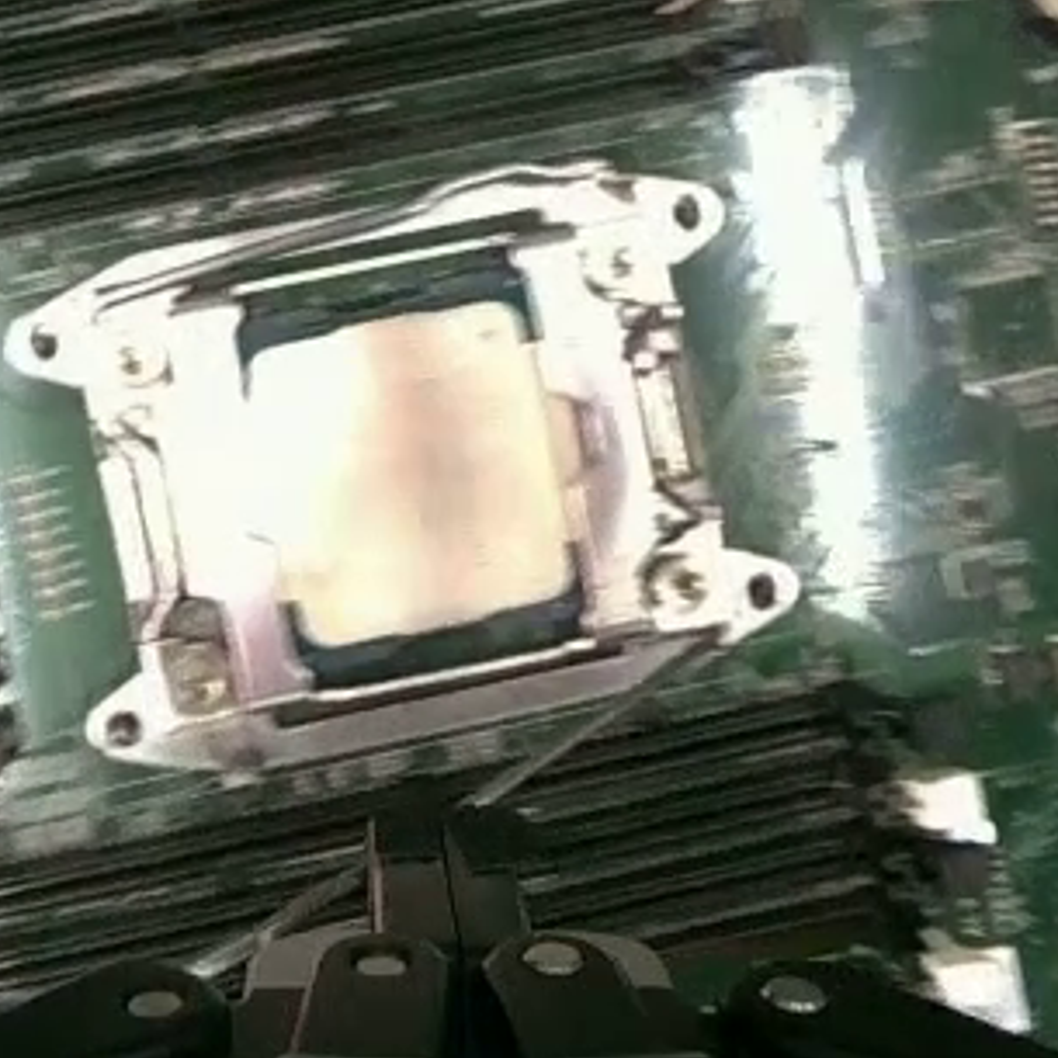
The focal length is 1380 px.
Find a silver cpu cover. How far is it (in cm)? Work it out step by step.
Pixel: (459, 459)
Opposite edges: (350, 213), (460, 725)
Apparent size = sqrt((460 - 350)^2 + (725 - 213)^2) = 524 px
Actual size: about 7.5 cm
Depth = focal length * actual size / apparent size = 1380 * 7.5 / 524 = 19.8 cm
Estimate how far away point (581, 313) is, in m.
0.19
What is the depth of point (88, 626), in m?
0.20
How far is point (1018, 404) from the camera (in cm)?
20.3
